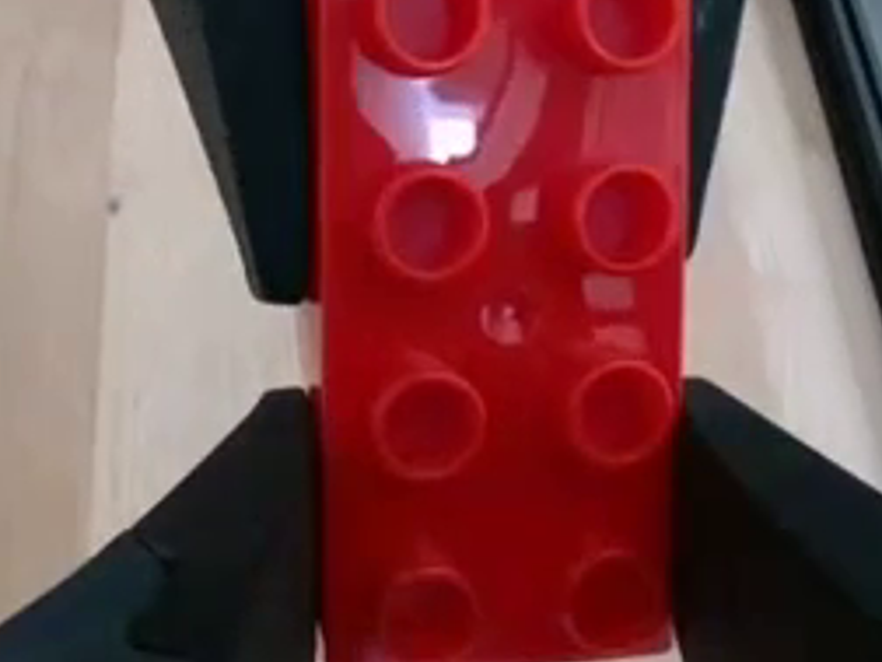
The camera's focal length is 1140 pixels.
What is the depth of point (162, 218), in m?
0.315
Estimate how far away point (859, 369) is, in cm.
40.7
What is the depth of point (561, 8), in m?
0.089
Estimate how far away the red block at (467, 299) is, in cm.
9.2
